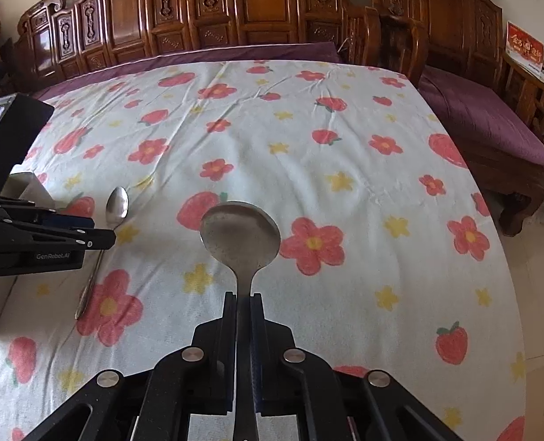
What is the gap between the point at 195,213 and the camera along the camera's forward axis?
0.821 feet

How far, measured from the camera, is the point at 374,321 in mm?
182

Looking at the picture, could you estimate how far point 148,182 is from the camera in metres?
0.282

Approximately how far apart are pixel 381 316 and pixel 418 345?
3.9 centimetres

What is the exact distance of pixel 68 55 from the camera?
3.410 ft

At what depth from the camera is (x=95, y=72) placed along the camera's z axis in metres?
1.049

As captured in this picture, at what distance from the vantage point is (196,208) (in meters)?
0.255

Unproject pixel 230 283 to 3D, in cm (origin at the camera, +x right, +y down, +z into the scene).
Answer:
(-3.2, 4.8, 20.5)

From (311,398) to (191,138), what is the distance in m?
0.334

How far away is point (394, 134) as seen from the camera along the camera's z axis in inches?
13.25

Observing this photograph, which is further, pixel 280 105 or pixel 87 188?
pixel 280 105

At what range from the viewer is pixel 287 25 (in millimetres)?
944

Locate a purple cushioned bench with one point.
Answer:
[482, 119]

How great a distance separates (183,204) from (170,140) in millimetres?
128

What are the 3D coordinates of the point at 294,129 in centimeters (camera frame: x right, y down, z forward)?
(3.1, -11.7, 33.7)

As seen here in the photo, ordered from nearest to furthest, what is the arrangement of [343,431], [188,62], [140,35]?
[343,431] < [188,62] < [140,35]

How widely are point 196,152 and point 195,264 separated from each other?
0.156 meters

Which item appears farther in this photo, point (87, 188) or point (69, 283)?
point (87, 188)

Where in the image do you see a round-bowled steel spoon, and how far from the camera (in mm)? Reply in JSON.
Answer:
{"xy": [239, 233], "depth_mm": 139}
